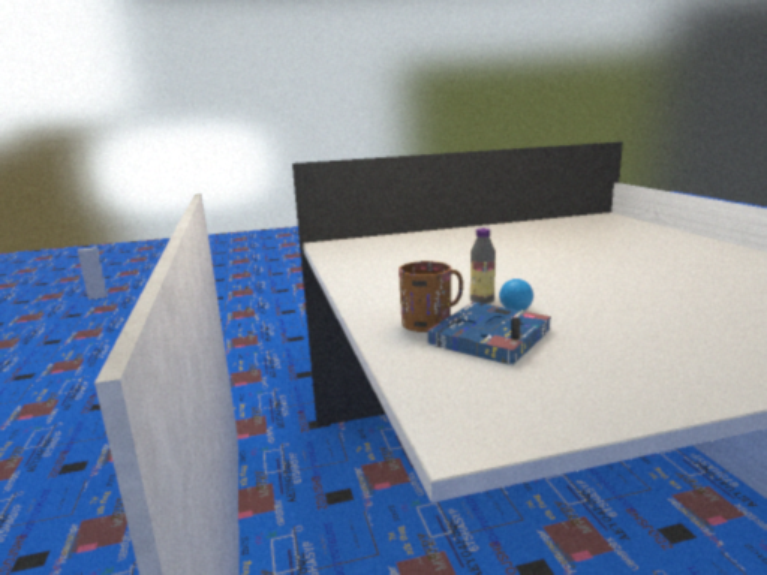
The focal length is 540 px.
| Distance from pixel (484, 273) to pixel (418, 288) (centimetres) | 19.9 cm |
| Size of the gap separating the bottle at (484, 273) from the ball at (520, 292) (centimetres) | 3.3 cm |
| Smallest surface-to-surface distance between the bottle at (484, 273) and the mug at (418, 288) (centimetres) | 6.6 cm |
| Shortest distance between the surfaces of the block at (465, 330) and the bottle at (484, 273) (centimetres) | 6.5 cm |
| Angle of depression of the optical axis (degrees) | 18 deg |
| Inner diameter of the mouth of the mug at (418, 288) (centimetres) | 8.9 cm |
